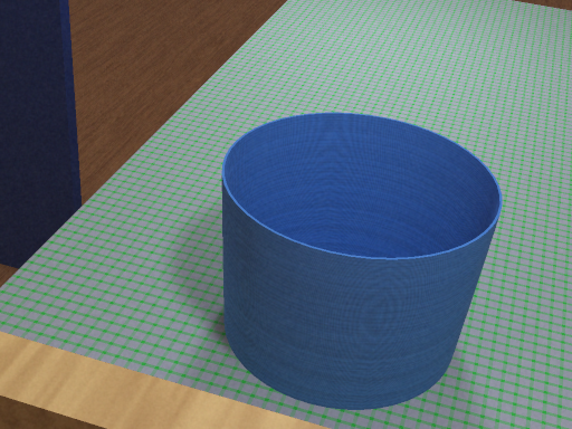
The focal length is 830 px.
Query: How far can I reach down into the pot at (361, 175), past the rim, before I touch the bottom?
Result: 0.17 meters
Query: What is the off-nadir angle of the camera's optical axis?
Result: 57°
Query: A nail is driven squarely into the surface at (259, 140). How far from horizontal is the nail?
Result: 2°
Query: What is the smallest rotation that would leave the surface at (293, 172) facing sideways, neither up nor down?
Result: 3°
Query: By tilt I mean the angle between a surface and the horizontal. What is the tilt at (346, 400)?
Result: 87°
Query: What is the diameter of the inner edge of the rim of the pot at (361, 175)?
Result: 0.25 meters
